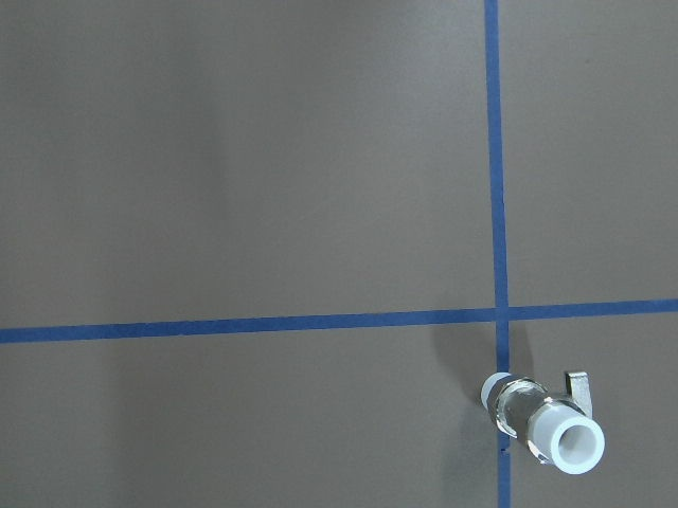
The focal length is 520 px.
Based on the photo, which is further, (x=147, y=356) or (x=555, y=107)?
(x=555, y=107)

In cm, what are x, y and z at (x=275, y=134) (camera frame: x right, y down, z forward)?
(-7.5, -8.7, 37.5)

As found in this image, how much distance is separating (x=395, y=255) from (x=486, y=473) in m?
0.18

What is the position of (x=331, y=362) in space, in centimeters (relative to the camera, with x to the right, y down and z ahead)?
(-3.6, 7.9, 38.1)

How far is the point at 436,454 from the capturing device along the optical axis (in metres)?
0.39

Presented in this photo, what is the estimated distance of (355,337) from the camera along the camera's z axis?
1.254ft

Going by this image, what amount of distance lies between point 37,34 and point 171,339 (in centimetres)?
23.2

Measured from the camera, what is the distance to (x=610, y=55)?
1.310ft

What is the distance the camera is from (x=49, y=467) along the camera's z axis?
361mm

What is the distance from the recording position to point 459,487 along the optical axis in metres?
0.39

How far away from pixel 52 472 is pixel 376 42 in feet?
1.26

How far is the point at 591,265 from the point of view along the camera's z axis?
1.314ft

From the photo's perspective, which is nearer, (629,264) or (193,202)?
(193,202)

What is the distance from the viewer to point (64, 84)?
0.36 meters

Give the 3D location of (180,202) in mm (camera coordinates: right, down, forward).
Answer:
(-142, -38, 368)

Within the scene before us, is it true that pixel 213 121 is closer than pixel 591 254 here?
Yes

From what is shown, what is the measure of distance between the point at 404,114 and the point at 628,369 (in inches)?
10.40

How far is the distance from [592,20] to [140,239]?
1.236 ft

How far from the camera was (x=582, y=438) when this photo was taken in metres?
0.29

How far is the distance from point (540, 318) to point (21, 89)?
1.340 feet

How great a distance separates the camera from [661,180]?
0.41 metres
